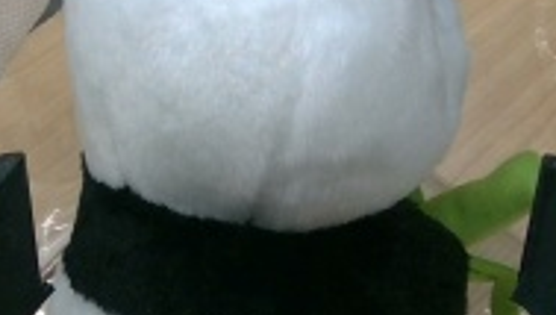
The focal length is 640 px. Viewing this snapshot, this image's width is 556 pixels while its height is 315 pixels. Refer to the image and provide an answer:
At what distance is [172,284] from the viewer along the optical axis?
5.50 inches

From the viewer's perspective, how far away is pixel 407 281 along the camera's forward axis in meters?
0.151

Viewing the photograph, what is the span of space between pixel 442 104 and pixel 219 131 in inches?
1.98

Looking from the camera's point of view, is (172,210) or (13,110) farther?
(13,110)

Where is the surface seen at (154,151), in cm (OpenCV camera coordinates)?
(-2.6, -0.1, 13.3)

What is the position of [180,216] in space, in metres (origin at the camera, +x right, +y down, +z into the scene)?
(-0.022, 0.014, 0.144)

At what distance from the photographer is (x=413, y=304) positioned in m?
0.151

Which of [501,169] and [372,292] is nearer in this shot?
[372,292]

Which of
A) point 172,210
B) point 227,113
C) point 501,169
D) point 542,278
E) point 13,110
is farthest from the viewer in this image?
point 13,110

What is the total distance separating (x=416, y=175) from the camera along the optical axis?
0.140 metres

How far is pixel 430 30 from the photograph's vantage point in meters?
0.133

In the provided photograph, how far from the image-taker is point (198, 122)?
0.122 meters

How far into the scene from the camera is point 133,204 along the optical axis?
0.149 meters

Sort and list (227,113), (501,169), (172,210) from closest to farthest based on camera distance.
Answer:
(227,113) → (172,210) → (501,169)

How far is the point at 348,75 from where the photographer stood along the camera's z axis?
11.8cm

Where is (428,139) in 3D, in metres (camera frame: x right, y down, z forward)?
(0.031, -0.003, 0.137)

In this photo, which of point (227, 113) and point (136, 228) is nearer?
point (227, 113)

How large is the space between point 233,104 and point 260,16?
16 mm

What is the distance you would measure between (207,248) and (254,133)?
0.111 feet

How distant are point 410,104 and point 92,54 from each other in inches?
2.57

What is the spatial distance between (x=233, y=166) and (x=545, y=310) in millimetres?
61

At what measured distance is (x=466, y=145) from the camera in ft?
1.072

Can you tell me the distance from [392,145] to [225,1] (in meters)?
0.043
